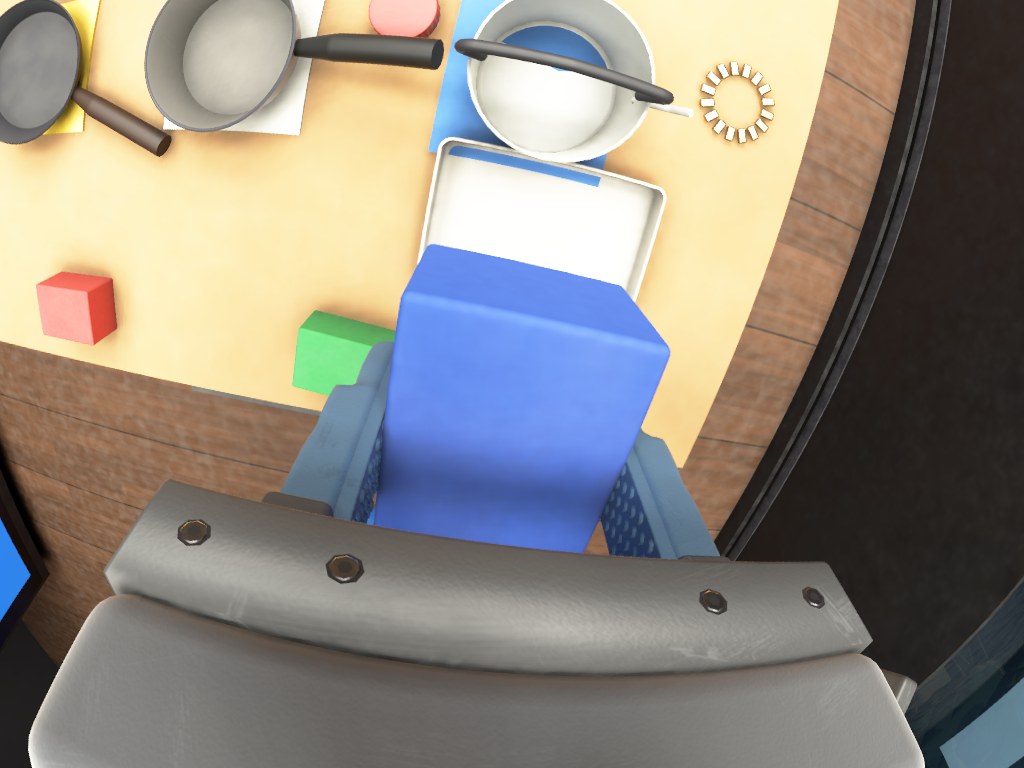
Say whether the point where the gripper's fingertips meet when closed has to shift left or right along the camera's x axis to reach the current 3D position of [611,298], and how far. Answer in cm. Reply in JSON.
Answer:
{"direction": "right", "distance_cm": 3.0}

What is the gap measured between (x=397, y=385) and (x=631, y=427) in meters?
0.052

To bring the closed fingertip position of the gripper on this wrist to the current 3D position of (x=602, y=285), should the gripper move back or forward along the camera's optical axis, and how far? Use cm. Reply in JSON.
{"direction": "back", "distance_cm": 2.2}

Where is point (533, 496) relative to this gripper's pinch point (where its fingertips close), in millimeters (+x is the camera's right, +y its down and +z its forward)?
(10, 25, -36)

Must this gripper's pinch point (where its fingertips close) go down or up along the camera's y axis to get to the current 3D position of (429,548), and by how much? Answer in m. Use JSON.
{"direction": "down", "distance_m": 0.020}

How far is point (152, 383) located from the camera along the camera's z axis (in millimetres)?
1318

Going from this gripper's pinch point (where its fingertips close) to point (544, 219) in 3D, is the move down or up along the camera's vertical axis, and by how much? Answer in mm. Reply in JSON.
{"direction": "up", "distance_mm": 137}

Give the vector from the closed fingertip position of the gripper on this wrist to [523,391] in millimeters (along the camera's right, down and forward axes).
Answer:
(7, 0, -50)

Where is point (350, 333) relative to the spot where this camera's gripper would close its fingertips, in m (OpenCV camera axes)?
(-0.131, -0.044, 0.249)

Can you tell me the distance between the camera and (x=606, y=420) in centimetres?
10.7

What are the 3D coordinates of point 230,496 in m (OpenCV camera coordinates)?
(-0.039, 0.016, 0.060)

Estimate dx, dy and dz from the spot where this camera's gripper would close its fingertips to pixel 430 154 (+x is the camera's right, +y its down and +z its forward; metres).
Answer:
(-0.060, -0.185, 0.212)

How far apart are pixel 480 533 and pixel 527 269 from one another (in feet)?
0.225

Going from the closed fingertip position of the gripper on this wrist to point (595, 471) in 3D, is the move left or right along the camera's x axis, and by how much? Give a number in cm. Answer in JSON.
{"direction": "right", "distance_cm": 2.4}

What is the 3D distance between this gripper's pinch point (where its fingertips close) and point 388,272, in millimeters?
293

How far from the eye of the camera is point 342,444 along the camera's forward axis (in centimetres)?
9.5

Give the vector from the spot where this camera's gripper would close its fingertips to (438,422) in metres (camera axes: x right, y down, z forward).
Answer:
(-0.011, 0.006, -0.047)

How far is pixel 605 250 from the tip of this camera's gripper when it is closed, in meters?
0.291

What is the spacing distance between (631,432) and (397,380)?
5.2cm

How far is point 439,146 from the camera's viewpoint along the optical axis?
33.6 cm
